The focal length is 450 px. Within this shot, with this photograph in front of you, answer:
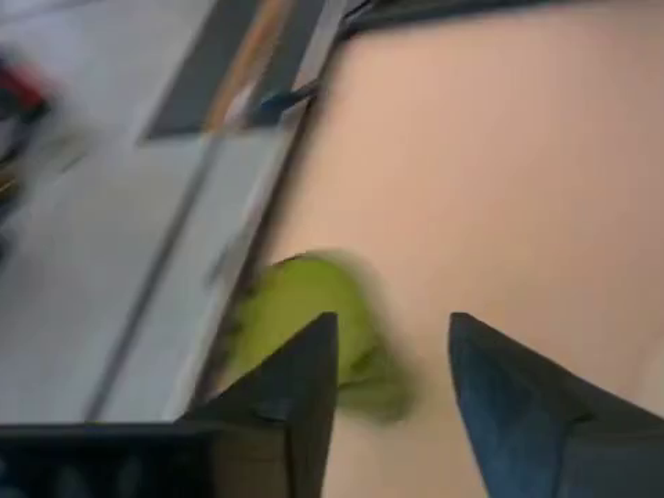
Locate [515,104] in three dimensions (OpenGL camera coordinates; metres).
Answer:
(0.157, 0.124, -0.376)

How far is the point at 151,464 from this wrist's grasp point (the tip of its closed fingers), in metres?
0.079

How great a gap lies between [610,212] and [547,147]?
0.074 metres

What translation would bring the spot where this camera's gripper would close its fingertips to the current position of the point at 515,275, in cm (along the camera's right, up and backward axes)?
(11.1, 0.1, -19.5)

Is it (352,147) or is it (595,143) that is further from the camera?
(352,147)

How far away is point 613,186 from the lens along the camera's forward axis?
0.308 meters

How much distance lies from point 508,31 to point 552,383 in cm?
44.7

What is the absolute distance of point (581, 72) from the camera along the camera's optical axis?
36.7cm

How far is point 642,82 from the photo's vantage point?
341mm

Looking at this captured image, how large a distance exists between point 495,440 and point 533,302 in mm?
238

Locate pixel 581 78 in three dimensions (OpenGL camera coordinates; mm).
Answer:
(209, 143, -364)

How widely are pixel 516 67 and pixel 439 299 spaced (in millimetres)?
234

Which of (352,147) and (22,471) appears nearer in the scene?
(22,471)

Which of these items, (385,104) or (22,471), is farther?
(385,104)

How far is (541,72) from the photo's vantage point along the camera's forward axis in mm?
383

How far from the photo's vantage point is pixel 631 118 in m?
0.328

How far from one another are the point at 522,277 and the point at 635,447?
27.6 cm

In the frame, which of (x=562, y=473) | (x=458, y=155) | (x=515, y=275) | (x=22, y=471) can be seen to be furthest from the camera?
(x=458, y=155)

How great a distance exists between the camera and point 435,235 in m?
0.343

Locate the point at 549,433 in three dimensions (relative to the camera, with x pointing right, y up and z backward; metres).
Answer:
(0.030, -0.025, -0.060)

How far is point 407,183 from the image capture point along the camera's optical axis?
1.239 feet

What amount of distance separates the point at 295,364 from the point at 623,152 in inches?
13.35

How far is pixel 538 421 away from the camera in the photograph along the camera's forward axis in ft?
0.205

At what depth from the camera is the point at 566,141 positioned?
34.0 cm

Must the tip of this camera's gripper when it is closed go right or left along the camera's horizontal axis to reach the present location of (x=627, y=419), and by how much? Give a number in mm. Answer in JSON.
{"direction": "right", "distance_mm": 23}

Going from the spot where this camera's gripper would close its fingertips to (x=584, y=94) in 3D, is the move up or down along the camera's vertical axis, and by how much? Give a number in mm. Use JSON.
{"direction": "up", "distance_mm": 146}

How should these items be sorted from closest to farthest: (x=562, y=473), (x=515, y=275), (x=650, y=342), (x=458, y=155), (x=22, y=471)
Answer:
(x=22, y=471), (x=562, y=473), (x=650, y=342), (x=515, y=275), (x=458, y=155)
